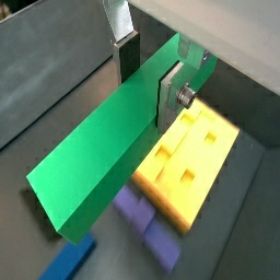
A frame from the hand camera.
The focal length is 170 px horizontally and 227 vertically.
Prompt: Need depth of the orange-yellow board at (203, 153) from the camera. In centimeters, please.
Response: Estimated at 39.7 cm.

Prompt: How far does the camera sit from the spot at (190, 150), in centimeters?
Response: I'd say 41.2 cm.

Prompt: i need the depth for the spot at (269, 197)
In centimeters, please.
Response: Around 36.3 cm.

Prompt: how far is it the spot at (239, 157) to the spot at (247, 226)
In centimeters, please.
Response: Estimated: 14.9 cm.

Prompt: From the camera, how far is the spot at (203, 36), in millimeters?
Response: I'd say 64 mm.

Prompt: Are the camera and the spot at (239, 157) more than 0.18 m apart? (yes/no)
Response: Yes.

